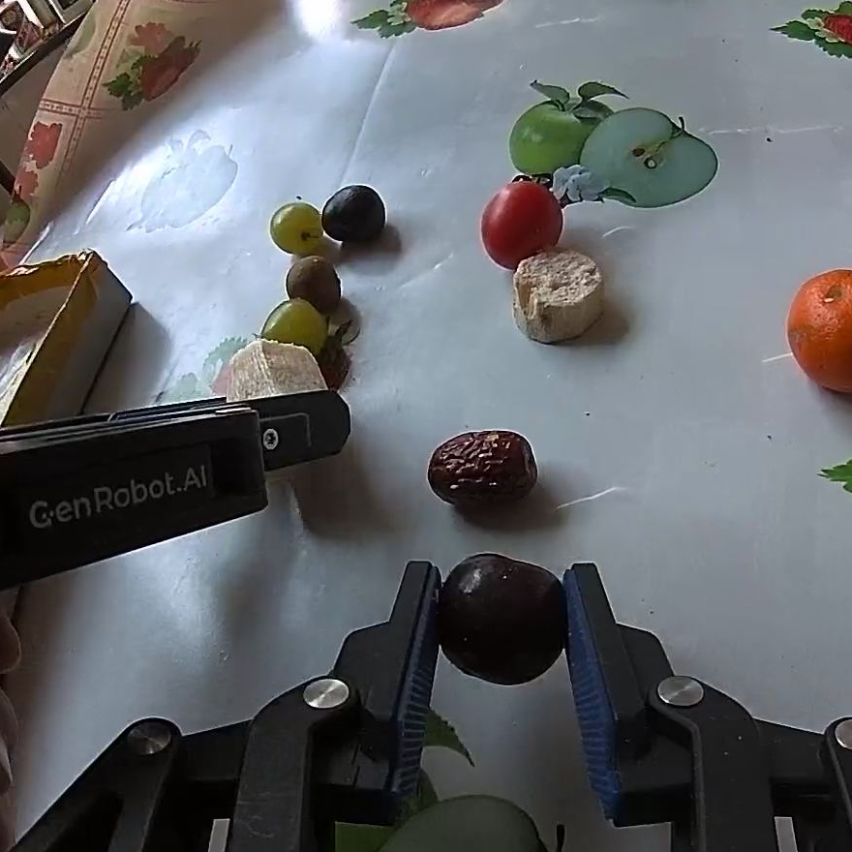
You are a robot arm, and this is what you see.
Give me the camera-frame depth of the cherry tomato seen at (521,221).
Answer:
The cherry tomato seen at (521,221) sits about 0.200 m away.
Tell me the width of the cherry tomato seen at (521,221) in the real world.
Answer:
Looks like 0.031 m.
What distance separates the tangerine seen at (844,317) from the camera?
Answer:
About 0.140 m.
